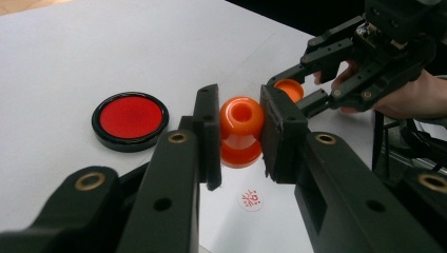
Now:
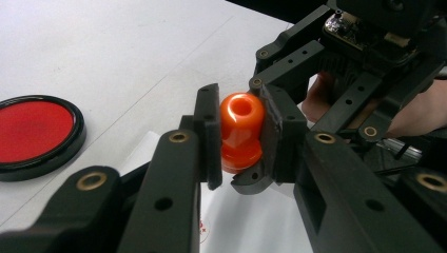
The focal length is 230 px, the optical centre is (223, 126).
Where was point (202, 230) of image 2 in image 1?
[258, 202]
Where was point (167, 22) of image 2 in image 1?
[219, 36]
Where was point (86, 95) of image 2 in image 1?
[165, 94]
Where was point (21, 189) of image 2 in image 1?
[131, 158]
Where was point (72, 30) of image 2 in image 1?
[148, 41]
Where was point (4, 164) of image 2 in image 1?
[123, 139]
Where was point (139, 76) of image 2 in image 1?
[202, 81]
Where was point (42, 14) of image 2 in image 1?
[125, 27]
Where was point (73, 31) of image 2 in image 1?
[148, 41]
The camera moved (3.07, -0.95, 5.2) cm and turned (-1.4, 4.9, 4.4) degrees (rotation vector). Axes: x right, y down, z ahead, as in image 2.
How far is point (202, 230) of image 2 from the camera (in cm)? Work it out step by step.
Match in image 1: (258, 202)
Lens distortion: small
With the camera's turn undone = (258, 202) rotated by (1.4, -4.9, -4.4) degrees = (243, 193)
Disparity in x = 243 - 202 = 41 px
Pixels from centre = 243 - 223 = 20 px
Depth = (focal length * move right - pixels from centre * move ahead) / disparity = (230 * 3.07 - 20 * 5.2) / 41 = (706.1 - 104) / 41 = 602.1 / 41 = 14.7 cm
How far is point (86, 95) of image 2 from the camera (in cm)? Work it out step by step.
Match in image 1: (165, 94)
Lens distortion: small
With the camera's turn undone = (165, 94) rotated by (1.4, -4.9, -4.4) degrees = (141, 93)
Disparity in x = 141 - 86 = 55 px
Pixels from centre = 141 - 223 = -82 px
Depth = (focal length * move right - pixels from centre * move ahead) / disparity = (230 * 3.07 - (-82) * 5.2) / 55 = (706.1 - (-426.4)) / 55 = 1132.5 / 55 = 20.6 cm
